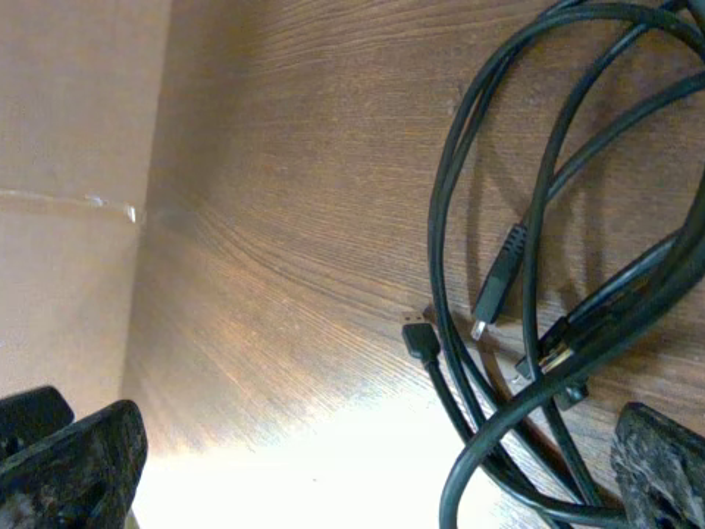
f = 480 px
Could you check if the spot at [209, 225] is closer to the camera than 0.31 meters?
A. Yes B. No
B.
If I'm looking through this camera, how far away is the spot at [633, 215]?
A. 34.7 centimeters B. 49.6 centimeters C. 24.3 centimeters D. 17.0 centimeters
D.
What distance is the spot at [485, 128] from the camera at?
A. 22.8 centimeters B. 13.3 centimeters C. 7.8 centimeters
A.
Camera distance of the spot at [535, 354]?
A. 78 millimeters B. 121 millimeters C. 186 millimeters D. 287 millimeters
C.
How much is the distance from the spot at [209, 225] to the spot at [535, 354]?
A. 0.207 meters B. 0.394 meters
B.
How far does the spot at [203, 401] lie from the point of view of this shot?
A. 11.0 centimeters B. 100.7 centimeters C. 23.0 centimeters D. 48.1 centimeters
D.
